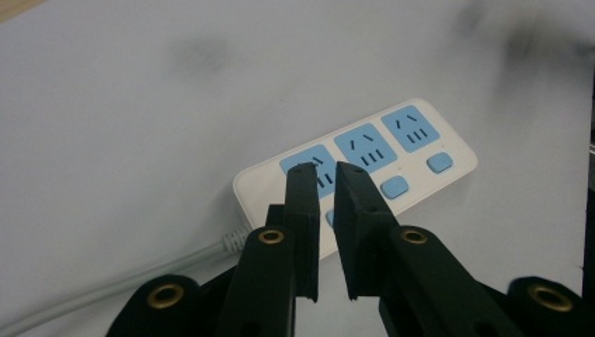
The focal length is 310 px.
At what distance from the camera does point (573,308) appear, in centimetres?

5.4

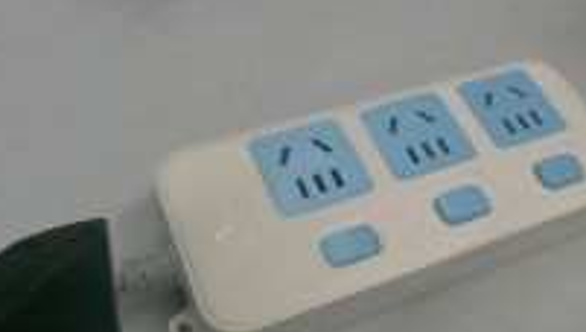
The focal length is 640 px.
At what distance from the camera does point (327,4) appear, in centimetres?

31.5

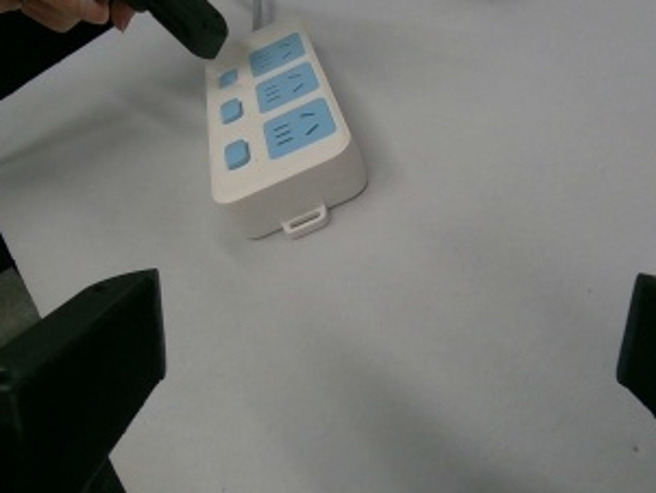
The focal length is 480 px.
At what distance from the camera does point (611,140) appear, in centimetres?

19.5

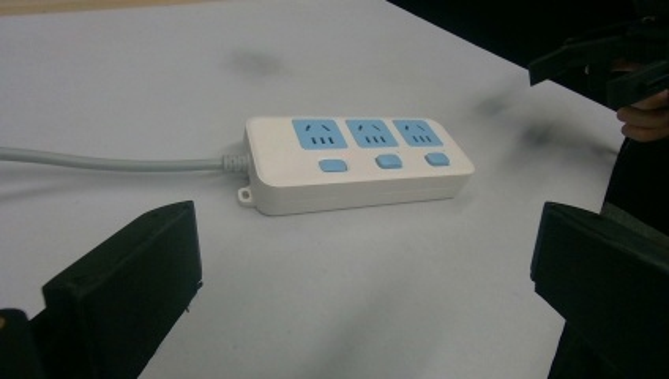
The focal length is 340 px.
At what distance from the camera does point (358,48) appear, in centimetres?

44.5

